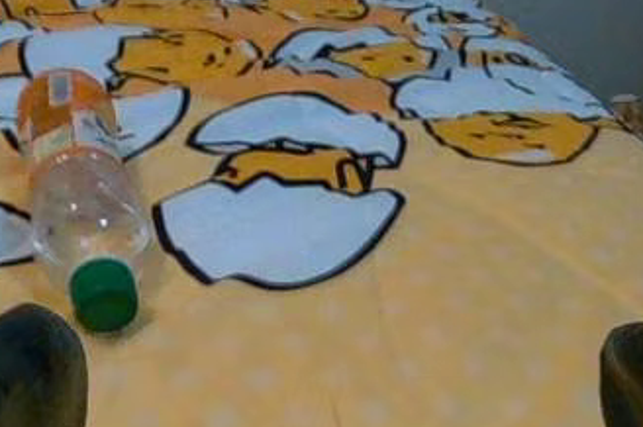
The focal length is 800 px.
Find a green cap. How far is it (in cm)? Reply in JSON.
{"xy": [104, 296], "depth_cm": 31.4}
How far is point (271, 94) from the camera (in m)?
0.562
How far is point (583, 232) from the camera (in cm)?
42.5
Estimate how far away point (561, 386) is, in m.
0.316
